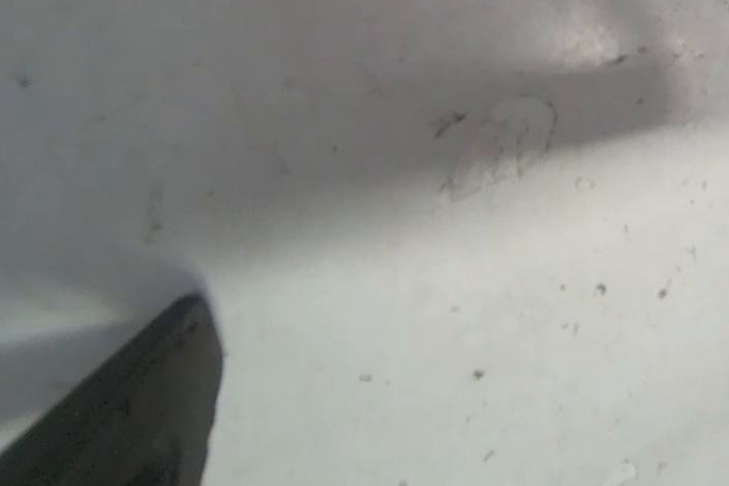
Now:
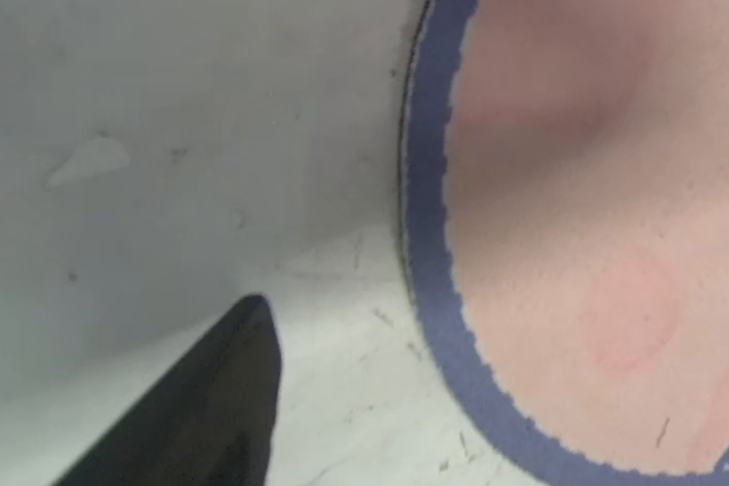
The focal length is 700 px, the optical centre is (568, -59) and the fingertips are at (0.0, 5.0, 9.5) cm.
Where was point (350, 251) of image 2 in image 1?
out of view
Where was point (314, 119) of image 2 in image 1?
out of view
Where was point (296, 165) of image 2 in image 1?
[722, 461]
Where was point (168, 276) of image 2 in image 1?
out of view
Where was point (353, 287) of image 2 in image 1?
out of view
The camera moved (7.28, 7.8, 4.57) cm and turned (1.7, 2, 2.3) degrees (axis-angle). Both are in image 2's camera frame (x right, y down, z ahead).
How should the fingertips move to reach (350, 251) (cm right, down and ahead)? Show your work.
Match in image 1: out of view, so can't triangulate
Depth ≈ 11.2 cm
Right of the camera ≈ -3.5 cm
Down from the camera ≈ 4.7 cm
From the fingertips = (right, down, depth) − fingertips = (-3.5, 4.7, 11.2) − (0.0, 5.0, 9.5) = (-3.5, -0.3, 1.7) cm
Would the fingertips close on that exact spot? no
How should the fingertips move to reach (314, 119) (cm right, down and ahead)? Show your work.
Match in image 1: out of view, so can't triangulate
Depth ≈ 10.4 cm
Right of the camera = (x − centre x) × depth / focal length = (314 − 568) × 10.4 / 700 = -3.8 cm
Down from the camera = (y − centre y) × depth / focal length = (119 − (-59)) × 10.4 / 700 = 2.6 cm
From the fingertips = (right, down, depth) − fingertips = (-3.8, 2.6, 10.4) − (0.0, 5.0, 9.5) = (-3.8, -2.4, 0.9) cm
Would the fingertips close on that exact spot? no
